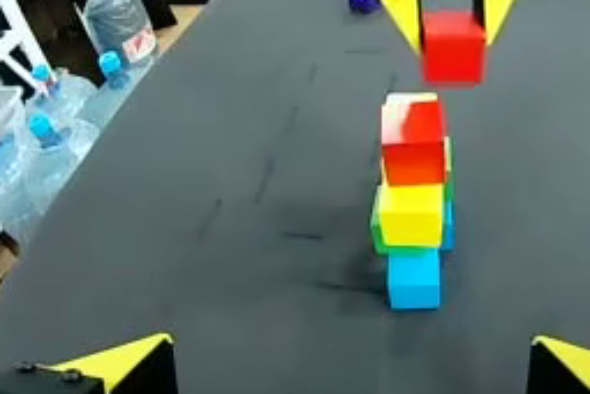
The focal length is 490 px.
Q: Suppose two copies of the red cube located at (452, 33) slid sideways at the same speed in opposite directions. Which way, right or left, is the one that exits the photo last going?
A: left
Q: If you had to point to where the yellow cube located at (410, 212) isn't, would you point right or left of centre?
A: left
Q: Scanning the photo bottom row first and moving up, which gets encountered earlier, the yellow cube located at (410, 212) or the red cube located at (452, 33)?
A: the yellow cube
